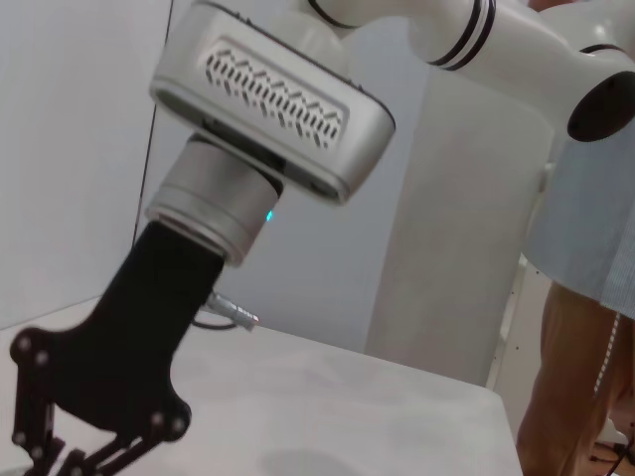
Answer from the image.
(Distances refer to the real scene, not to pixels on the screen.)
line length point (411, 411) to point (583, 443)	26.8 inches
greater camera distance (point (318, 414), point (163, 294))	point (318, 414)
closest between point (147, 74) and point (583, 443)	point (147, 74)
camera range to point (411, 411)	28.0 inches
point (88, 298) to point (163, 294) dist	23.2 inches
